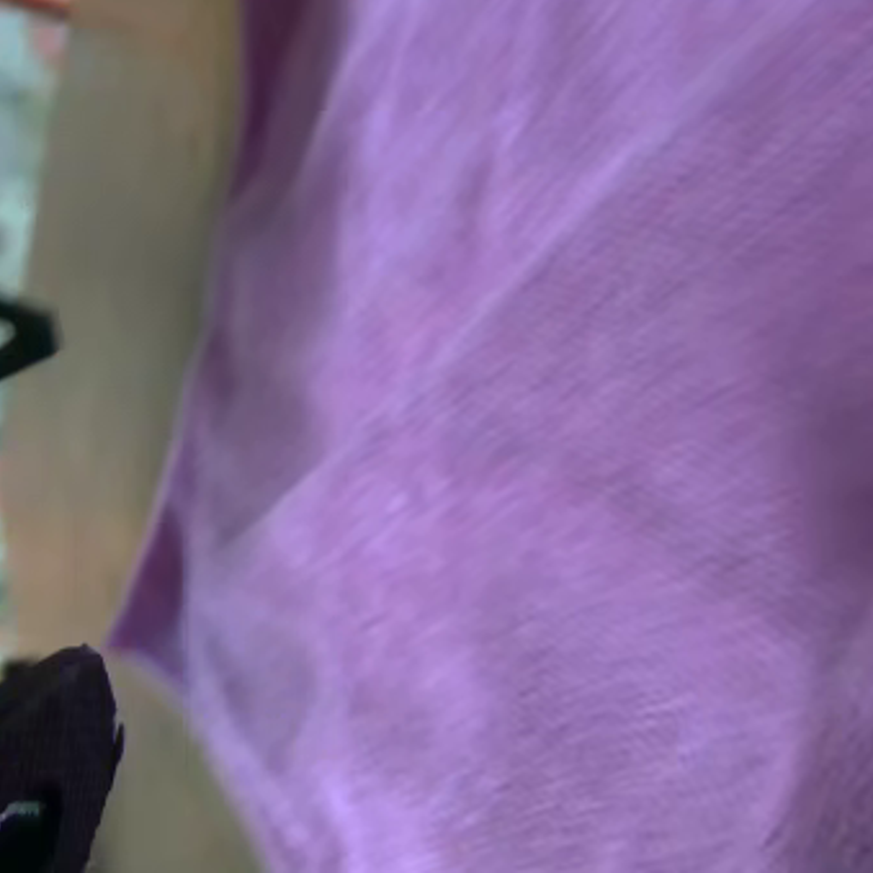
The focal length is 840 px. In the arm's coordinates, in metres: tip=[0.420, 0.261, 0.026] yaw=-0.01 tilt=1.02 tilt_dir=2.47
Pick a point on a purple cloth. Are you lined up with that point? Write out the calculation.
Purple cloth: at (755, 245)
Going straight down, the gripper lands at: (717, 673)
Offset right in the picture ≈ 0.007 m
Offset up in the picture ≈ 0.061 m
Picture right, in the arm's axes = (cos(yaw), sin(yaw)) = (cos(-0.01), sin(-0.01)) = (1.000, -0.010)
Picture up, in the arm's axes = (-sin(yaw), cos(yaw)) = (0.010, 1.000)
Move = offset right * picture right + offset up * picture up = 0.007 * (1.000, -0.010) + 0.061 * (0.010, 1.000) = (0.008, 0.061) m
New position = tip + move = (0.420, 0.261) + (0.008, 0.061) = (0.428, 0.322) m
Length of the move = sqrt(0.008^2 + 0.061^2) = 0.062 m
Lined up (within 0.02 m)? 0.062 >= 0.02, so no
